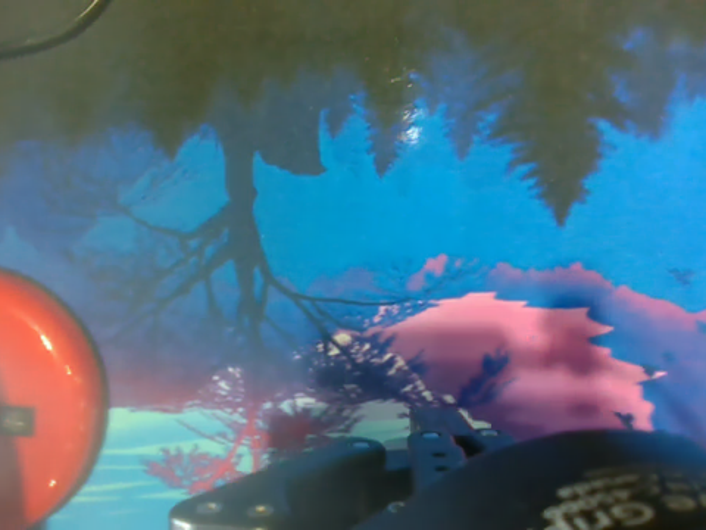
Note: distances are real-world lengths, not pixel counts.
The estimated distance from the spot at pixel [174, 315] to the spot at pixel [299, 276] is 7cm.
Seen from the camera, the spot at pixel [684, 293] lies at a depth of 33cm.
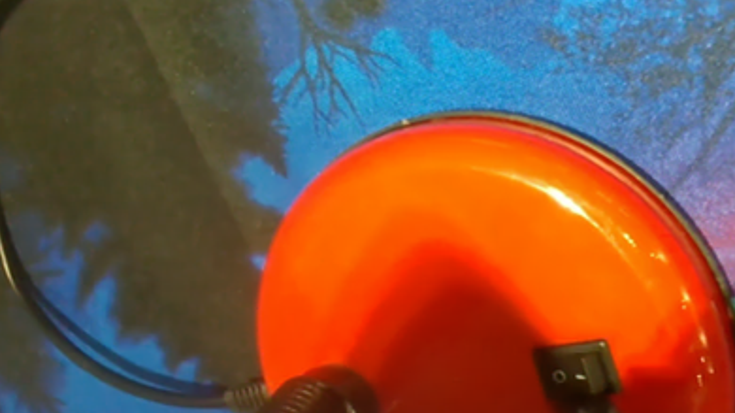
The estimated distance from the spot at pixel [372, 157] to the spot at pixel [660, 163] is 8cm.
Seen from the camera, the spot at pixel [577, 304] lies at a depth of 21cm.
